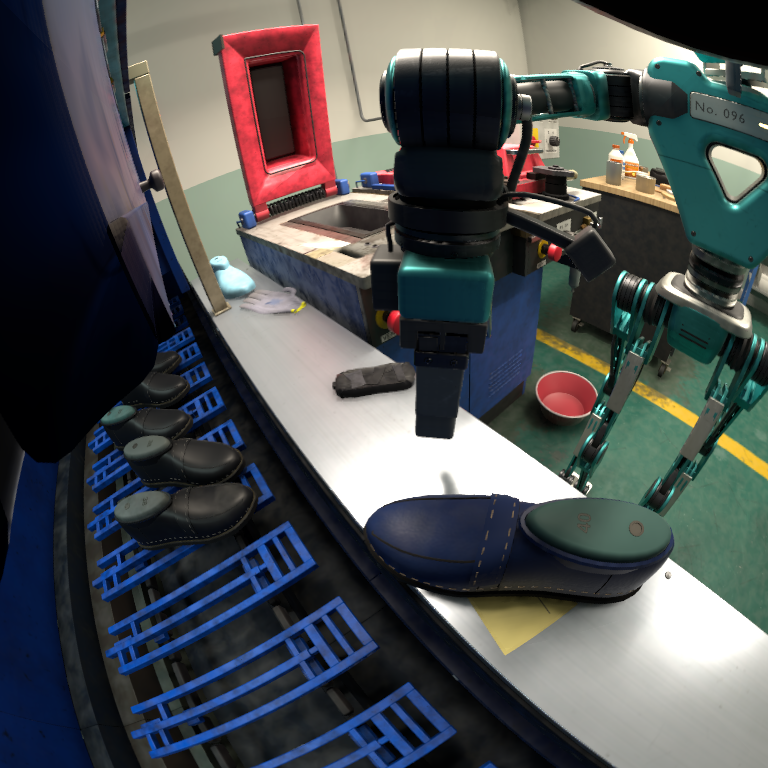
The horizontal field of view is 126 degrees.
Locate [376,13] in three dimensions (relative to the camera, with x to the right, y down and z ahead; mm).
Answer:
(-49, -2404, 1344)

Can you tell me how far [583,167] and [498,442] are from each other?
347.5 cm

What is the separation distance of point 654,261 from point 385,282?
163.5cm

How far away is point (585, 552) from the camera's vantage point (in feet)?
0.60

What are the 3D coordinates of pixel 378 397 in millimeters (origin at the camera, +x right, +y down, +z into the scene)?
(-7, 18, 452)

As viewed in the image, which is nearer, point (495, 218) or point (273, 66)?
point (495, 218)

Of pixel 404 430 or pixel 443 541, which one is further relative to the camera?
pixel 404 430

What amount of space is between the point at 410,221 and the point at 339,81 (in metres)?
2.25

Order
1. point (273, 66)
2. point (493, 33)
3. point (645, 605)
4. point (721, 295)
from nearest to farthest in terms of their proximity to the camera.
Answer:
point (645, 605) < point (721, 295) < point (273, 66) < point (493, 33)

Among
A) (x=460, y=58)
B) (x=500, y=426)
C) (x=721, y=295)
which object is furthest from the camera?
(x=500, y=426)

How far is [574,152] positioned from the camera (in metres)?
2.46

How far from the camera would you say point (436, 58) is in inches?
4.33

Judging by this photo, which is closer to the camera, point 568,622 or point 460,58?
point 460,58

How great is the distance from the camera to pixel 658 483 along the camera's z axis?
0.59 meters

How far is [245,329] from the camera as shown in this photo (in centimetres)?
65.8

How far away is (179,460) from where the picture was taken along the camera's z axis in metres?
0.51

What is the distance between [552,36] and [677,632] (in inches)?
155.27

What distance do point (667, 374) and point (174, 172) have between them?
2148 millimetres

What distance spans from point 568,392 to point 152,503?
158.5cm

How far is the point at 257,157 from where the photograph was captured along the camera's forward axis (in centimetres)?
77.5

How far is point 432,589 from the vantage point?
252mm

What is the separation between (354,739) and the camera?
0.25 m

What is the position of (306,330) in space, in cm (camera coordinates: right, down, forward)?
(-13.9, -9.6, 61.0)
